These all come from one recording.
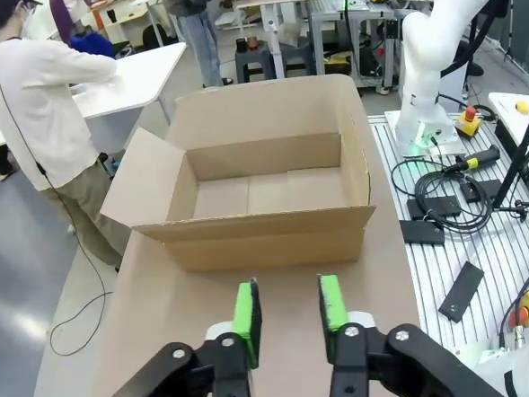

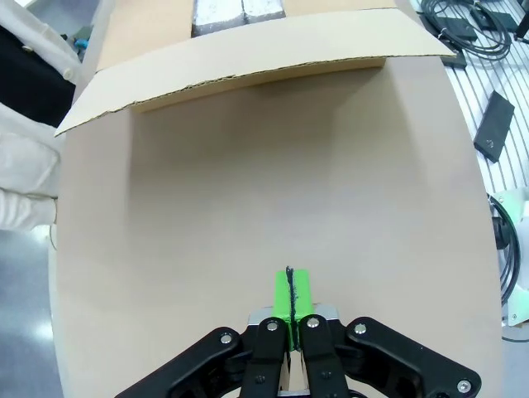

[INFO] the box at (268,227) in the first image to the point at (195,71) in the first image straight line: 3.16 m
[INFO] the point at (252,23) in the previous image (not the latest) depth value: 3.92 m
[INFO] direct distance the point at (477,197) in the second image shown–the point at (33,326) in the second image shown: 2.08 m
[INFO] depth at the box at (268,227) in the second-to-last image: 0.49 m
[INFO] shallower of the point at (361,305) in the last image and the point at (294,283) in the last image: the point at (294,283) in the last image
